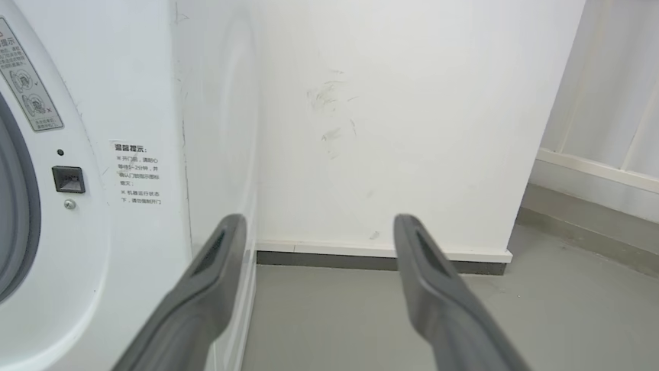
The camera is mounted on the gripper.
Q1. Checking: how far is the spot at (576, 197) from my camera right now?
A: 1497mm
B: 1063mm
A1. A

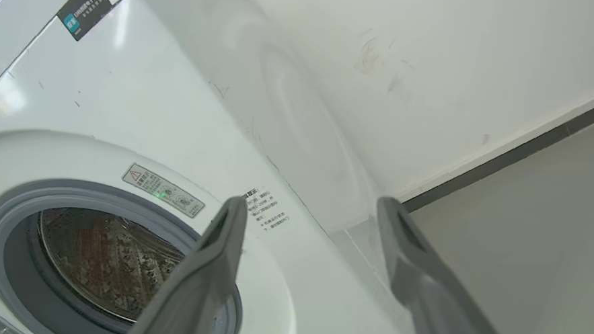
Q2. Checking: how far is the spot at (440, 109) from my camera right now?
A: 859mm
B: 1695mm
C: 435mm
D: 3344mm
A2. A

